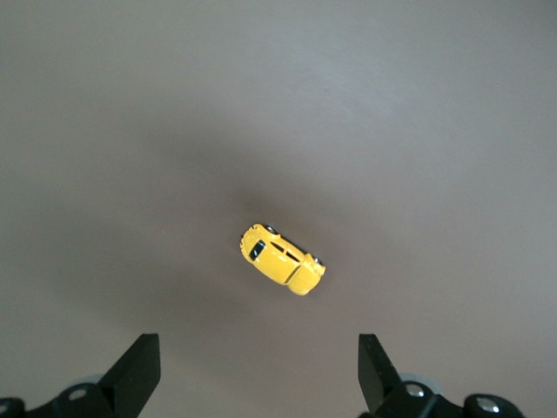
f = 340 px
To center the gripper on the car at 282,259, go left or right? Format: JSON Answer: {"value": "right"}
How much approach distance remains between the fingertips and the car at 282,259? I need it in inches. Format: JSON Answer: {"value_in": 8.5}
